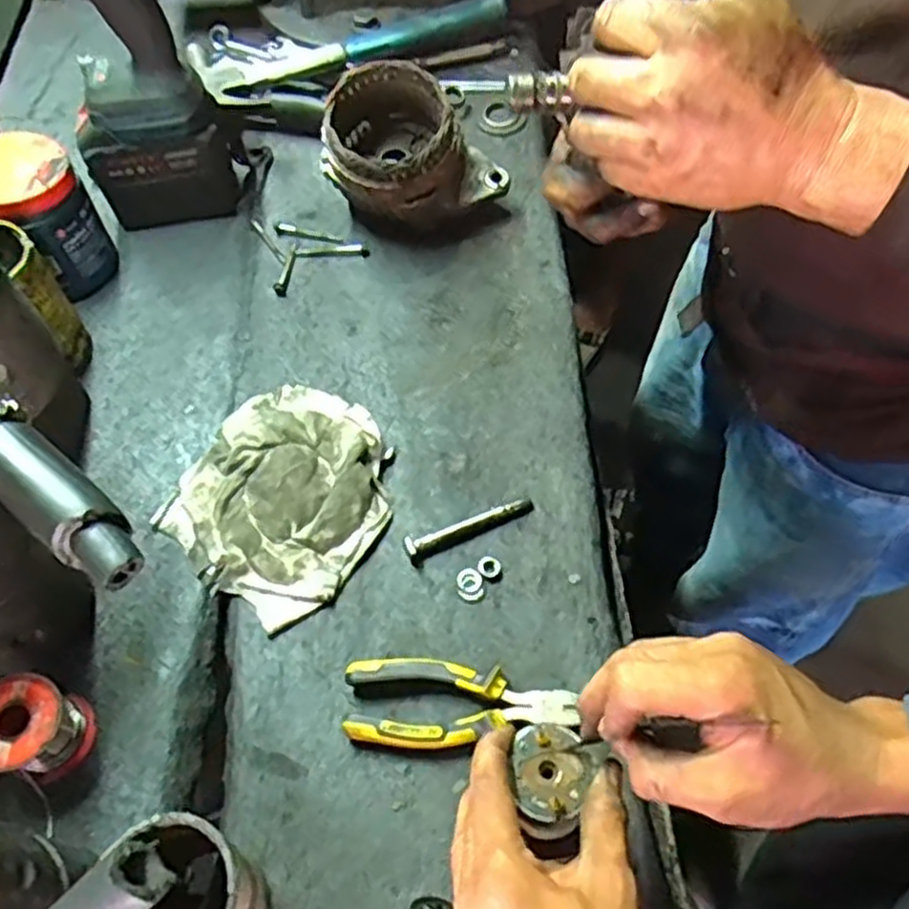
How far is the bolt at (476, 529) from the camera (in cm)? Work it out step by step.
Opposite edges: (407, 556), (526, 498)
True span parallel to the image plane ≈ 9.8 cm
Span in pixels = √((526 − 407)² + (556 − 498)²) = 132 px
Focal length ≈ 760 px
Distance from the camera = focal length × true span ÷ span in pixels = 760 × 9.8 ÷ 132 = 56.4 cm
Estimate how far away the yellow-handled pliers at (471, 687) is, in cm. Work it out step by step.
Opposite edges: (342, 721), (580, 721)
True span parallel to the image plane ≈ 15.5 cm
Span in pixels = 580 − 342 = 238 px
Distance from the camera = focal length × true span ÷ span in pixels = 760 × 15.5 ÷ 238 = 49.5 cm
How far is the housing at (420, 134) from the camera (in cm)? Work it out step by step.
Opposite edges: (346, 71), (458, 218)
True span parallel to the image plane ≈ 16.6 cm
Span in pixels = √((458 − 346)² + (218 − 71)²) = 185 px
Distance from the camera = focal length × true span ÷ span in pixels = 760 × 16.6 ÷ 185 = 68.2 cm
